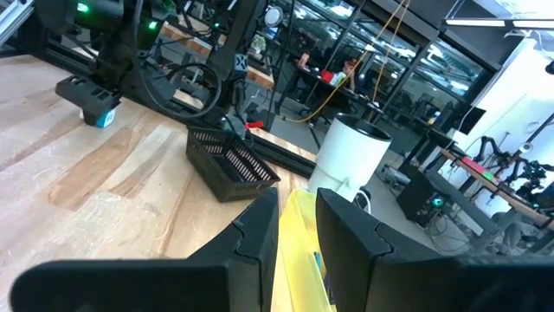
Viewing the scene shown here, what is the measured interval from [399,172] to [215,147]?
3.64 metres

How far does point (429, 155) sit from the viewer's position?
143.23 inches

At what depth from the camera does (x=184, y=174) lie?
18.01 inches

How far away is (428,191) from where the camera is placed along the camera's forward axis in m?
3.02

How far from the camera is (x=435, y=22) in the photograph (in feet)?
12.70

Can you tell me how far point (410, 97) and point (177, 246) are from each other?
4603mm

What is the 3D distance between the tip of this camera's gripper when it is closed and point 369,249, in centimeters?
4.7

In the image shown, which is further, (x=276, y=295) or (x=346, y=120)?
(x=346, y=120)

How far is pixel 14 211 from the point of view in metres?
0.27

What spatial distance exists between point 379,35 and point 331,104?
45.08 inches

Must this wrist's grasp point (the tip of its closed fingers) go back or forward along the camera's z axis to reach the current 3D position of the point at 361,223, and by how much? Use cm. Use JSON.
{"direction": "back", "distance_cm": 3.3}

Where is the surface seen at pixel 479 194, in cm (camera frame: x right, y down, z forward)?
(224.2, 42.8, 307.7)

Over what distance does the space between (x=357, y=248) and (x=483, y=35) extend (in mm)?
5166

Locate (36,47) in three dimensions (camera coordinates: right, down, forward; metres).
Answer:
(-0.457, -0.206, 0.533)

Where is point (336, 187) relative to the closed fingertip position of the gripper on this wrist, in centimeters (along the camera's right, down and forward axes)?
(9.3, 3.6, 37.7)

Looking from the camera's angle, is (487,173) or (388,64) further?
(388,64)

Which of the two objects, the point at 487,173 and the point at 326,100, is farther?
the point at 326,100

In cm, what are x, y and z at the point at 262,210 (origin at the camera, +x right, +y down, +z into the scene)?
(-0.4, 1.6, 8.4)

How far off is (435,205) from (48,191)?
133.02 inches

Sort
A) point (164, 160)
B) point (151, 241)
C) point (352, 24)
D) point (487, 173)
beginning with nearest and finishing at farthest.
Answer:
point (151, 241), point (164, 160), point (487, 173), point (352, 24)

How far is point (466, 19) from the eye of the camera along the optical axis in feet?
11.08

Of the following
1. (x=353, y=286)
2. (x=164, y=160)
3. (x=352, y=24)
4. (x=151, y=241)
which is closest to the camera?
(x=353, y=286)

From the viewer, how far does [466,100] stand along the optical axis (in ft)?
13.99

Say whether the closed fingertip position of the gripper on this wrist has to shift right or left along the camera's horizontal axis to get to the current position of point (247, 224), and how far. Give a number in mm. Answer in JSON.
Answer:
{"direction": "left", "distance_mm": 18}

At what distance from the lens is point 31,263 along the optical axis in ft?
0.79

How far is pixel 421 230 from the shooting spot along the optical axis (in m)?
2.95

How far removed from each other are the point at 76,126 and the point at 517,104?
5.06 metres
